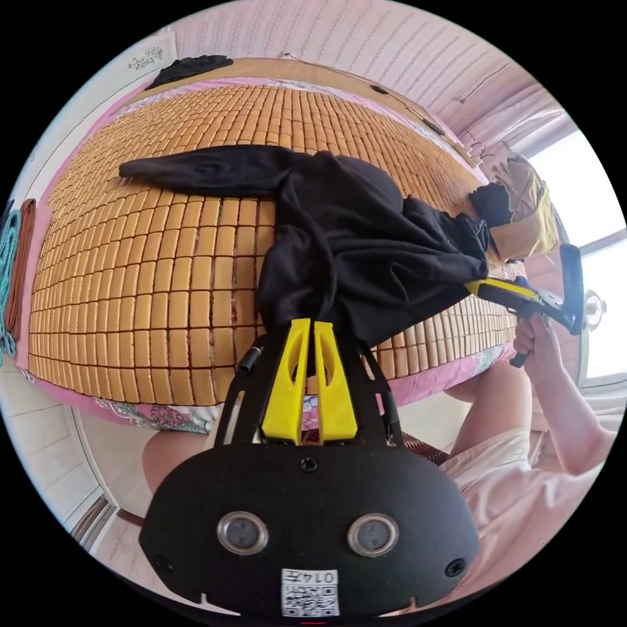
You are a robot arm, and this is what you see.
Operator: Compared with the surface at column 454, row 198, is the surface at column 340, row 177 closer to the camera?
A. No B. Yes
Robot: B.
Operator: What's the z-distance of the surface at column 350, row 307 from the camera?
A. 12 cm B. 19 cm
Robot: B.
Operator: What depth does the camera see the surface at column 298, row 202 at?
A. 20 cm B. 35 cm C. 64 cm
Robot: A.
